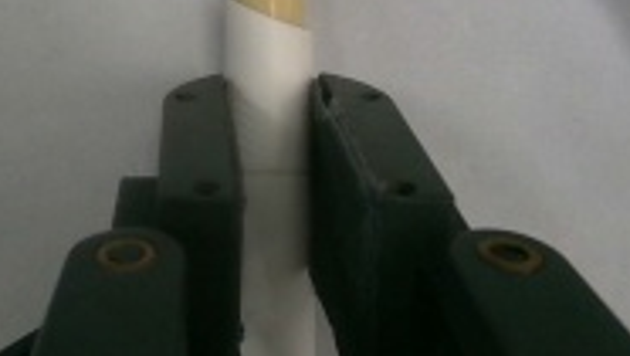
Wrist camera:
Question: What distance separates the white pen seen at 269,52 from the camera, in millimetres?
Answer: I'd say 89 millimetres.

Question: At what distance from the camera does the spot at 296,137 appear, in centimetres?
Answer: It's 9.1 centimetres away.

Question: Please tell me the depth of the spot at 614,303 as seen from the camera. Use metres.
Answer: Close to 0.119 metres.

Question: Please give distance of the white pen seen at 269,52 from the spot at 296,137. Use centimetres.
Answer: That's roughly 1.1 centimetres.

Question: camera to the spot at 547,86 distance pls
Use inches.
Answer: About 4.6 inches from the camera.

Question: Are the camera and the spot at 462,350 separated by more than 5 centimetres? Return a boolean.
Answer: True

